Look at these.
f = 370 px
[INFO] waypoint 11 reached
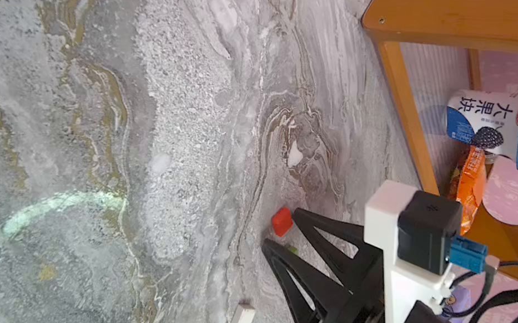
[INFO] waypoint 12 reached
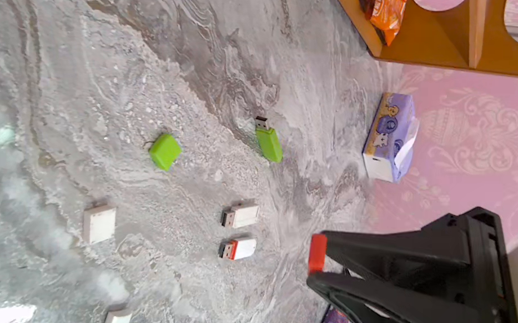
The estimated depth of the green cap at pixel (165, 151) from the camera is 25.2 centimetres.
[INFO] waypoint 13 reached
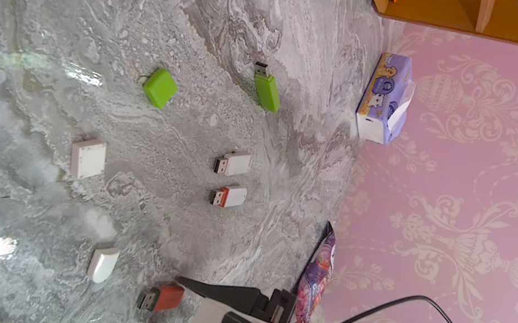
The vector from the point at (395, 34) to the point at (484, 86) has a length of 22.4 centimetres.
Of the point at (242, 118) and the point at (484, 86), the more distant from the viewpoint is the point at (484, 86).
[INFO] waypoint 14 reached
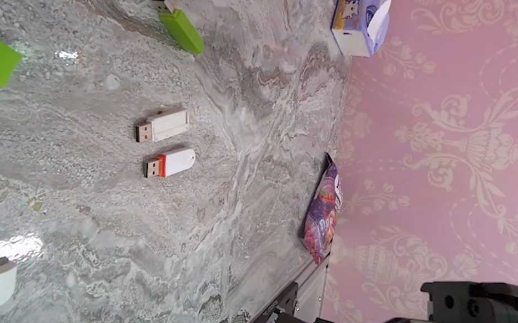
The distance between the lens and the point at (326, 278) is 89.3 centimetres.
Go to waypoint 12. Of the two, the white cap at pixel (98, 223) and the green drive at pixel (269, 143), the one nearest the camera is the white cap.
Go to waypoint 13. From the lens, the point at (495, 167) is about 75.7 centimetres away.
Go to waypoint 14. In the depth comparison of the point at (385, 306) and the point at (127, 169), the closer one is the point at (127, 169).
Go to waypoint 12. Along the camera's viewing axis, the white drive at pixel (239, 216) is 35.3 centimetres out.
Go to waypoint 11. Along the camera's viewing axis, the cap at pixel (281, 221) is 31.5 centimetres out.
